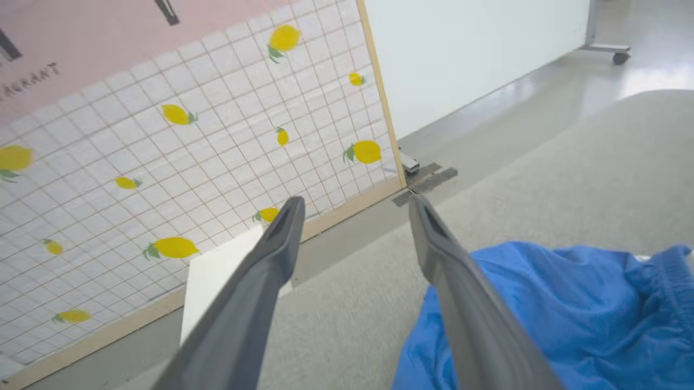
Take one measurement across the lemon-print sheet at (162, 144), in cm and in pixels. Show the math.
Real size ≈ 47.6 cm
Edges: (126, 65), (210, 248)
Size in pixels = √((210 - 126)² + (248 - 65)²) = 201 px
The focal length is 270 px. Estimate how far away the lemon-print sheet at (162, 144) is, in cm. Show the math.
Distance from the camera = focal length · real size / size in pixels = 270 · 47.6 / 201 = 63.9 cm
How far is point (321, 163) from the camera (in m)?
0.754
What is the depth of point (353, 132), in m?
0.747
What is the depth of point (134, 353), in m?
0.718
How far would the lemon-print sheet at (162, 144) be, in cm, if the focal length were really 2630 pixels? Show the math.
Distance from the camera = focal length · real size / size in pixels = 2630 · 47.6 / 201 = 622.8 cm
